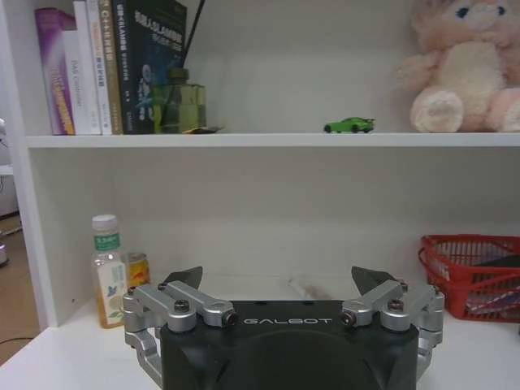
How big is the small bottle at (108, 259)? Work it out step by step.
Actual size ≈ 20.4 cm
Endpoints: (104, 215), (115, 326)
Size in pixels = √((115 − 104)² + (326 − 215)²) = 112 px
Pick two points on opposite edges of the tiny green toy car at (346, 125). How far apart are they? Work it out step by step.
Actual size ≈ 7.5 cm
Endpoints: (326, 125), (374, 125)
Size in pixels = 374 − 326 = 48 px
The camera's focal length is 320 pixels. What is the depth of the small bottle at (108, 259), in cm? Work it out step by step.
Distance = focal length × actual size ÷ size in pixels = 320 × 20.4 ÷ 112 = 58.3 cm
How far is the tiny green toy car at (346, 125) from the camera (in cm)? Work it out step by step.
Distance = focal length × actual size ÷ size in pixels = 320 × 7.5 ÷ 48 = 50.0 cm
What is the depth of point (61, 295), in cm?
58.7
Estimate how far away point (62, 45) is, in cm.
52.6
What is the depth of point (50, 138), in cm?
50.2
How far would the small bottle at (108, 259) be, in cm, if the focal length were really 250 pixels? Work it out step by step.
Distance = focal length × actual size ÷ size in pixels = 250 × 20.4 ÷ 112 = 45.5 cm
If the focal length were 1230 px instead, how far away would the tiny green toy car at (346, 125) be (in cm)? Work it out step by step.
Distance = focal length × actual size ÷ size in pixels = 1230 × 7.5 ÷ 48 = 192.2 cm
